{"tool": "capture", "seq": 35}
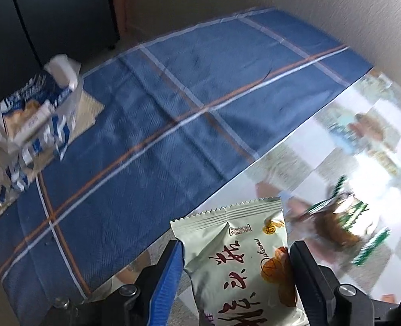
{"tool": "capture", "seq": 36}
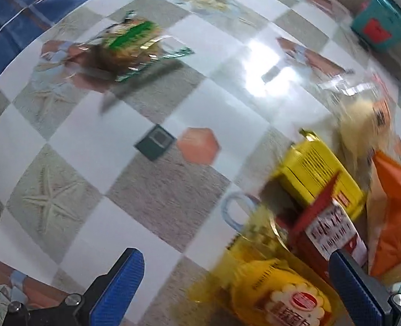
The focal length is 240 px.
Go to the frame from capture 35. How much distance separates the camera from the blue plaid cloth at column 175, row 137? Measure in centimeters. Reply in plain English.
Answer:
The blue plaid cloth at column 175, row 137 appears at a camera distance of 26.0 centimeters.
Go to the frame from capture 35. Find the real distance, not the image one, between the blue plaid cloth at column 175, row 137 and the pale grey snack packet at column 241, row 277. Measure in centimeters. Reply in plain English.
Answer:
The 3D distance between the blue plaid cloth at column 175, row 137 and the pale grey snack packet at column 241, row 277 comes to 18.5 centimeters.
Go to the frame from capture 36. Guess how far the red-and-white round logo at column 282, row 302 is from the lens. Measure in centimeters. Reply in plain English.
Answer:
Relative to the camera, the red-and-white round logo at column 282, row 302 sits at a depth of 11.4 centimeters.
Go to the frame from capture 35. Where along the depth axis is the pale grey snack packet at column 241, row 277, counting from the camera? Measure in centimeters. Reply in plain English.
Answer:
The z-distance from the camera to the pale grey snack packet at column 241, row 277 is 10.3 centimeters.
